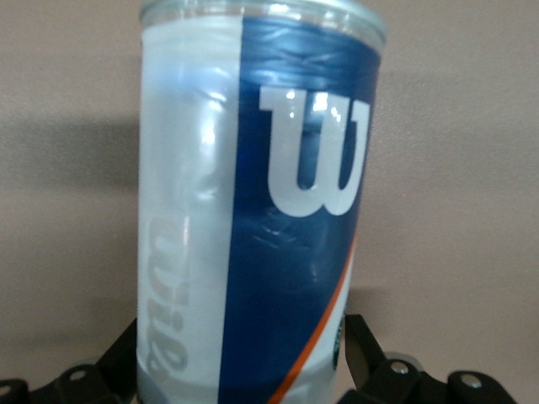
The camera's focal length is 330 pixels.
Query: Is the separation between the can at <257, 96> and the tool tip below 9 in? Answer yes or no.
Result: yes
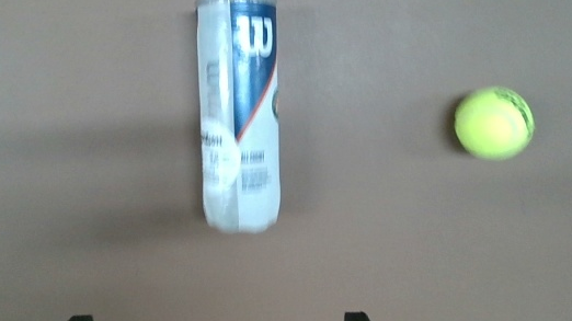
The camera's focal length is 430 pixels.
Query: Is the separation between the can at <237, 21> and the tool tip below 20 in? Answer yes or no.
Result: yes
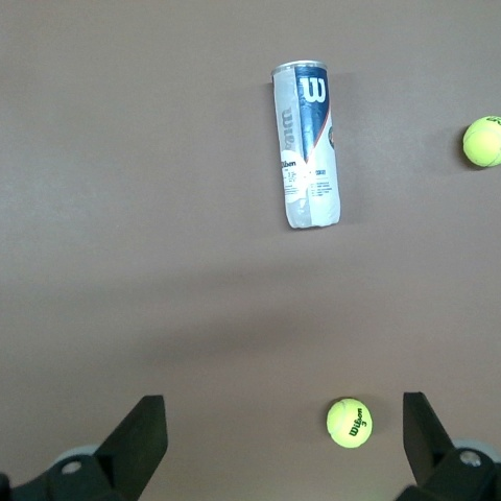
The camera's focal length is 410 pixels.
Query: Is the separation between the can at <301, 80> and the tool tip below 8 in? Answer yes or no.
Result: no
